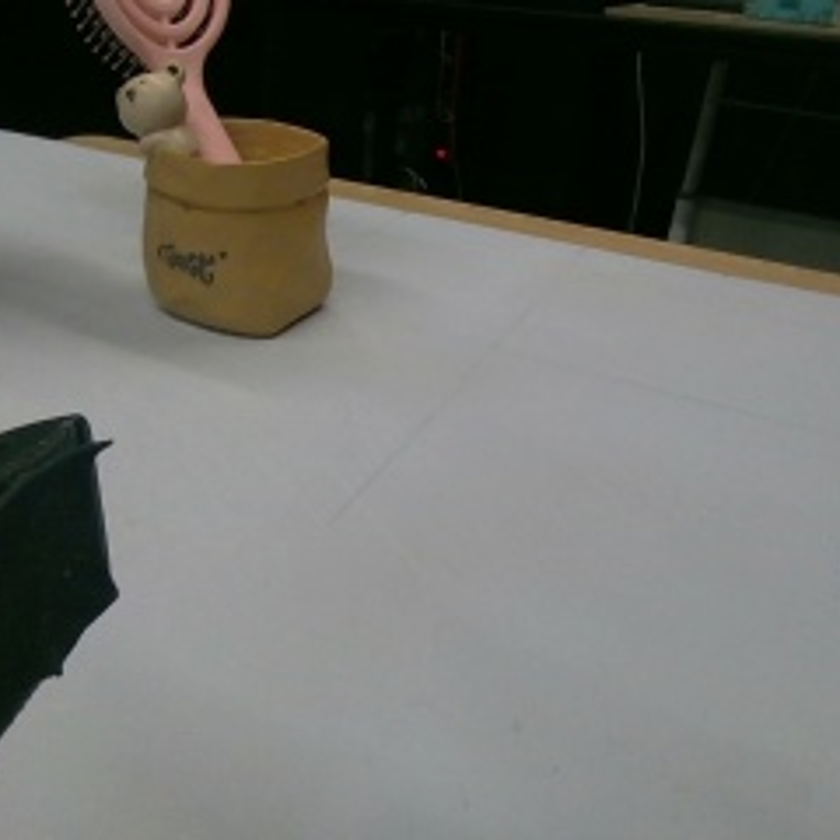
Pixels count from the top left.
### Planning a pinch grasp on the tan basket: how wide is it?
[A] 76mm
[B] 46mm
A

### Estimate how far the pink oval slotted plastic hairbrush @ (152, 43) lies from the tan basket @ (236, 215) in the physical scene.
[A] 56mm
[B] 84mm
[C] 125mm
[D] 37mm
B

